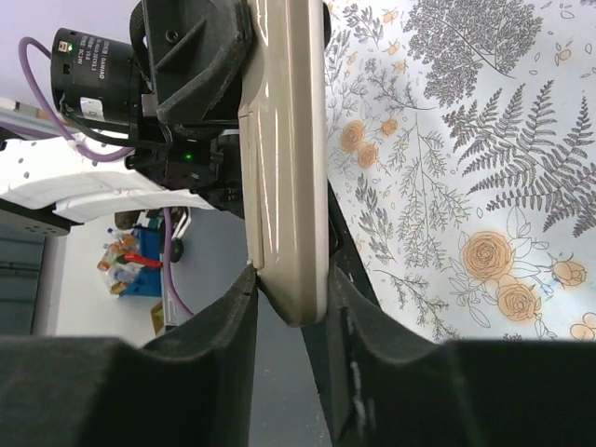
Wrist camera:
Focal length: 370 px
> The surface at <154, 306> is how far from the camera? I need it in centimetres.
Estimated at 238.2 centimetres.
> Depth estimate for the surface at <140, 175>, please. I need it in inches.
The surface at <140, 175> sits about 13.3 inches away.
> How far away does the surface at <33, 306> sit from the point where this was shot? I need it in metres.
That's 2.009 metres.
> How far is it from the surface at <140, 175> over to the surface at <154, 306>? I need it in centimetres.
It's about 226.5 centimetres.
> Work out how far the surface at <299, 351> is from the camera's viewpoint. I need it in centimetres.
The camera is 44.9 centimetres from the surface at <299, 351>.
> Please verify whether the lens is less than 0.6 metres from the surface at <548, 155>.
Yep.
